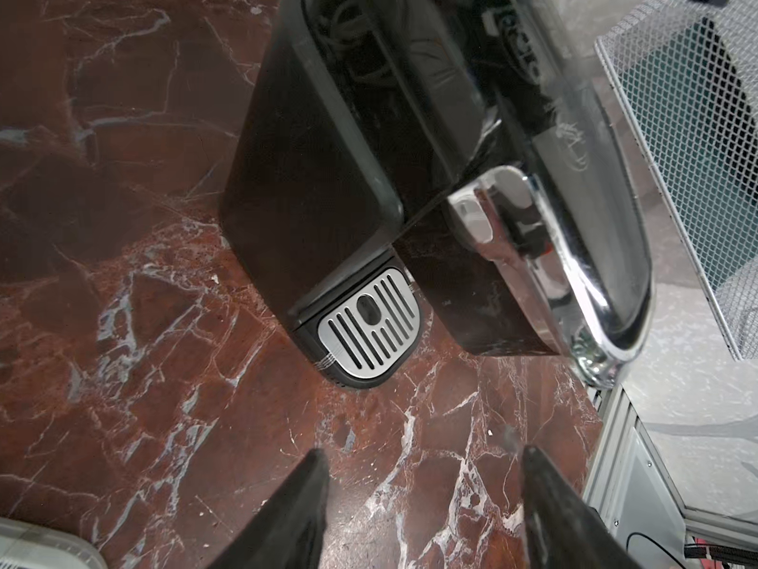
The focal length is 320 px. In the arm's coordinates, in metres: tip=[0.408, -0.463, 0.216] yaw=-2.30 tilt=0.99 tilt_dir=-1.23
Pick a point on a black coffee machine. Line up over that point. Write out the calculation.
Black coffee machine: at (428, 160)
Where the gripper would land: (274, 430)
Gap right in the picture ≈ -0.011 m (as if seen from straight overhead; perspective puts the point's pixel right of the landing spot)
Gap up in the picture ≈ 0.088 m
Picture right, in the arm's axes = (cos(yaw), sin(yaw)) = (cos(-2.30), sin(-2.30)) = (-0.666, -0.746)
Picture up, in the arm's axes = (-sin(yaw), cos(yaw)) = (0.746, -0.666)
Move = gap right × picture right + gap up × picture up = -0.011 × (-0.666, -0.746) + 0.088 × (0.746, -0.666) = (0.073, -0.050) m
Target = tip + move = (0.408, -0.463) + (0.073, -0.050) = (0.481, -0.513) m
Length of the move = √(0.073² + (-0.050)²) = 0.088 m
Lined up before moving (within 0.02 m)? 0.088 ≥ 0.02, so no
